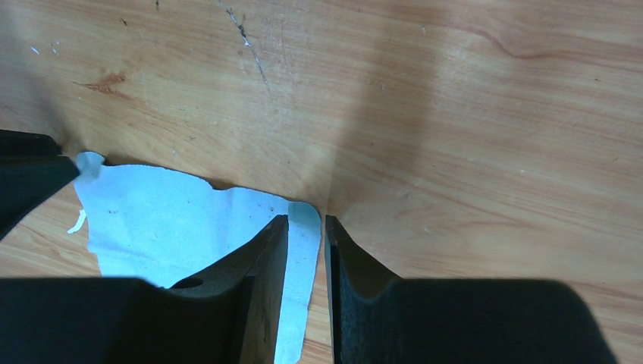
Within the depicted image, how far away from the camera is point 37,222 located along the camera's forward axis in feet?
0.68

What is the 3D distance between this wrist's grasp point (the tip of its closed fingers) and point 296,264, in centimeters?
3.4

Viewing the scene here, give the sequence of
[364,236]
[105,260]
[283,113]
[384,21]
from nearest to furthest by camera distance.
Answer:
[384,21]
[283,113]
[364,236]
[105,260]

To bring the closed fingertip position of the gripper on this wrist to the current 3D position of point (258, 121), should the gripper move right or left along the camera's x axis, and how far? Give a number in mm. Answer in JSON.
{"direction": "left", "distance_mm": 19}

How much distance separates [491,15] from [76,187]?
215 millimetres

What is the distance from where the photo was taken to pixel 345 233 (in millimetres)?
118

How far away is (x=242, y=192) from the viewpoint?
15.7 centimetres

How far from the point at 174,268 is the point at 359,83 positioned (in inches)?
6.15

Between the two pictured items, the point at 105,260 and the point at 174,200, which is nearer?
the point at 174,200

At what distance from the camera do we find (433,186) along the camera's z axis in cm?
13.3

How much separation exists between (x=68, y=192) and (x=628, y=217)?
26.8cm

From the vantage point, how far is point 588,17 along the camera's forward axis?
9.6 cm

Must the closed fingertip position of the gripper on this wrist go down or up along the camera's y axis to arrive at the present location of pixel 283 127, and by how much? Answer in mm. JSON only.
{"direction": "up", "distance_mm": 42}

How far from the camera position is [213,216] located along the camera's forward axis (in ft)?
0.55

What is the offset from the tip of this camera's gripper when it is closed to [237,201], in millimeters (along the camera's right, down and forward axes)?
(-34, -9, 11)

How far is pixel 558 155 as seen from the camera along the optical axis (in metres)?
0.12

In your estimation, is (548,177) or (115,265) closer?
(548,177)

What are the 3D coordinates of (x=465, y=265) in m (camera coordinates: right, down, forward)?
(0.067, 0.039, 0.148)

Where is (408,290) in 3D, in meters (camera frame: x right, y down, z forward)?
(0.009, 0.011, 0.033)

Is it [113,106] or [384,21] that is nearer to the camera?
[384,21]

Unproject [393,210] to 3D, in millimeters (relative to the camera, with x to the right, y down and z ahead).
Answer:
(33, 13, 143)

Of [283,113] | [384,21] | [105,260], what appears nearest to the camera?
[384,21]

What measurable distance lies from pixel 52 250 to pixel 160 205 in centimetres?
11.1

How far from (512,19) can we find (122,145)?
17.1 cm

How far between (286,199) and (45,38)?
0.412 ft

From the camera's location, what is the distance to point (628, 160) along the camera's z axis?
11.2 cm

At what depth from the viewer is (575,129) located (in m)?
0.11
